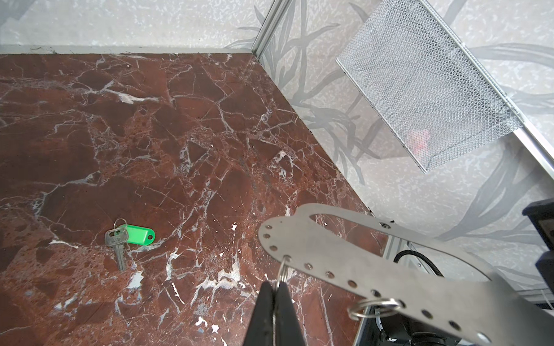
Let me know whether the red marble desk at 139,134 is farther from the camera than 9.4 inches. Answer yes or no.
Yes

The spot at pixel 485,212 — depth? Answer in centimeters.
55.4 centimeters

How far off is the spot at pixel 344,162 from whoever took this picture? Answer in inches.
28.7 inches

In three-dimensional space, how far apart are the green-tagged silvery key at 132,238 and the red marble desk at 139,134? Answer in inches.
6.7 inches

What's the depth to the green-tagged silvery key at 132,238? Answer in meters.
0.286 meters

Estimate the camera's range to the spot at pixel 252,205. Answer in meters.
0.424 meters

